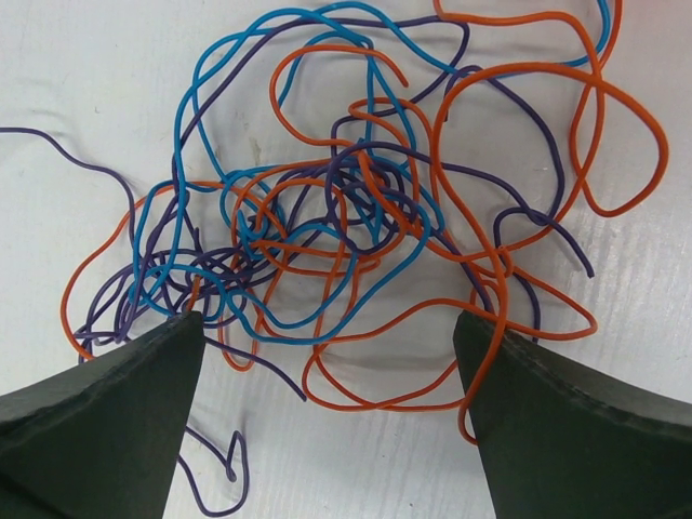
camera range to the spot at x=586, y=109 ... 146 millimeters.
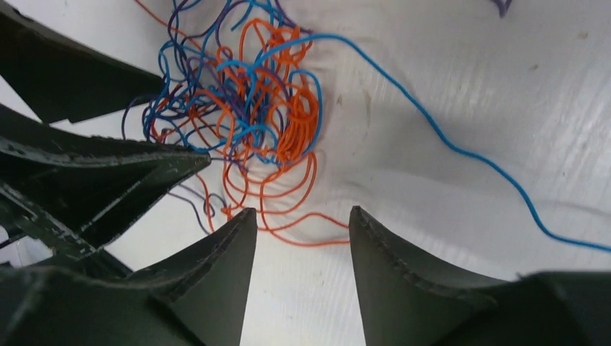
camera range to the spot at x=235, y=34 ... 195 millimeters.
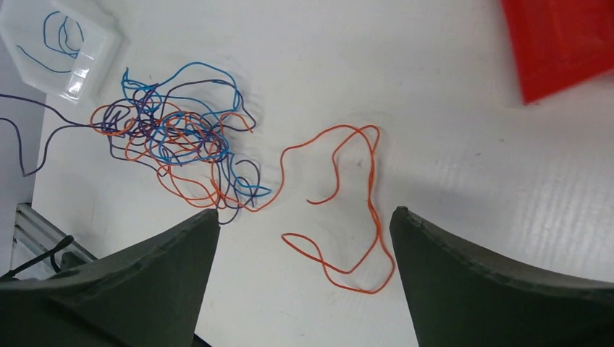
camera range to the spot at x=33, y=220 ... 571 millimeters.
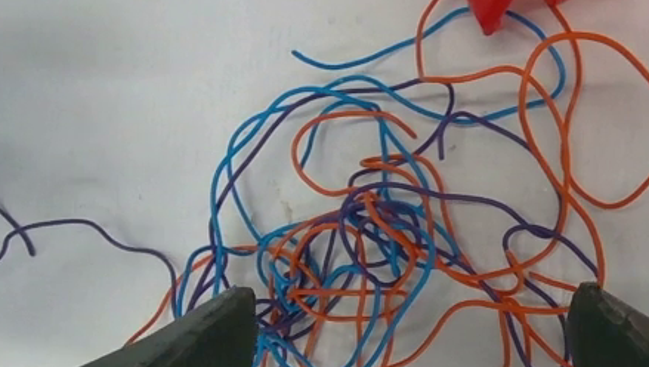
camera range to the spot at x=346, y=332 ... 238 millimeters.
